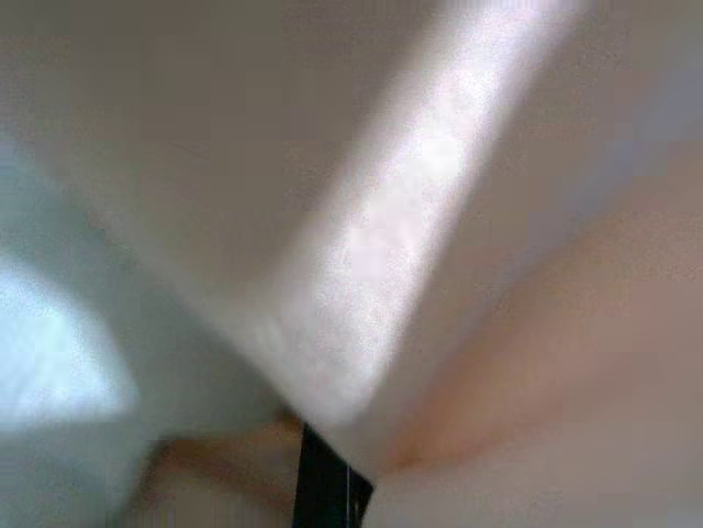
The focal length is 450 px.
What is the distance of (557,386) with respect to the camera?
6.9 centimetres

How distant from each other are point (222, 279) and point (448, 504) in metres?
0.051

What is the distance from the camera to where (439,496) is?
0.211 ft

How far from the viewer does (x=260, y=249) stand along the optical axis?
0.080 metres

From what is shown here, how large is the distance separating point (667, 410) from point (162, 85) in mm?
97

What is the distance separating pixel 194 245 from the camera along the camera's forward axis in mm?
80

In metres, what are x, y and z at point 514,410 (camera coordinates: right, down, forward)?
(0.025, 0.023, 0.069)

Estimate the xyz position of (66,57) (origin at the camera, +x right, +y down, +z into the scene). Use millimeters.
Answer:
(-52, -37, 80)

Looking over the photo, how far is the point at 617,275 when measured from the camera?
0.081 m

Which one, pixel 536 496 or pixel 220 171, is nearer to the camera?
pixel 536 496

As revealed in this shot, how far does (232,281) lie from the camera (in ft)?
0.262

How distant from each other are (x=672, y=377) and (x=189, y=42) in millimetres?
99

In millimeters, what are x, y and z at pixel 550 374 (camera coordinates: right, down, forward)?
(31, 18, 71)

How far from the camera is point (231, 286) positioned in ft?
0.262

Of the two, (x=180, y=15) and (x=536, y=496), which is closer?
(x=536, y=496)

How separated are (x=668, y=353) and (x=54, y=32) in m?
0.115

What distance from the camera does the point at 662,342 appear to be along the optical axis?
2.61 inches

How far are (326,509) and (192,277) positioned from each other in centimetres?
4.5

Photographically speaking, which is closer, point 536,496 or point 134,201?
point 536,496

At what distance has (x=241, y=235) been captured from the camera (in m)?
0.080
